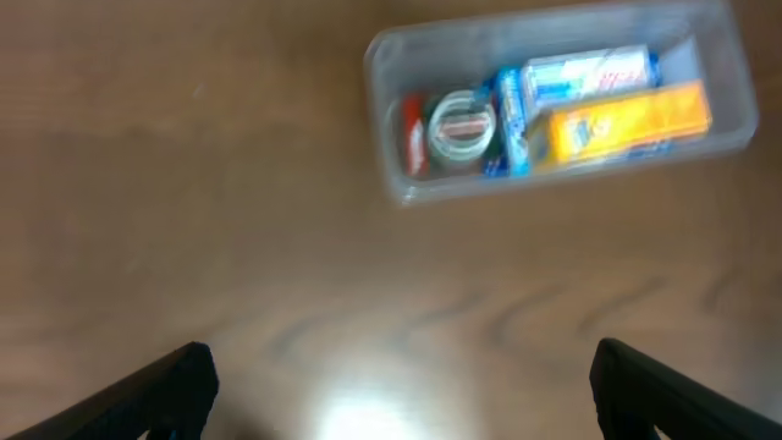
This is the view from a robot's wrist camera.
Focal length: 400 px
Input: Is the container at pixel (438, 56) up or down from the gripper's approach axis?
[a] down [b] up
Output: b
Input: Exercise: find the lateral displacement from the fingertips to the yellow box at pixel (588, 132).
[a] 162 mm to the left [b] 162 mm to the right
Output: b
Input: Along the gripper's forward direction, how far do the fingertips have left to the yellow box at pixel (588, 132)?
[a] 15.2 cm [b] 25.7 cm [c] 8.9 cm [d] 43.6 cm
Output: b
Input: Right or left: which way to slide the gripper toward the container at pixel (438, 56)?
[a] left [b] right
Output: b
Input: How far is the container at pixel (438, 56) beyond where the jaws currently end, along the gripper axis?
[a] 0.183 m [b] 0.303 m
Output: b
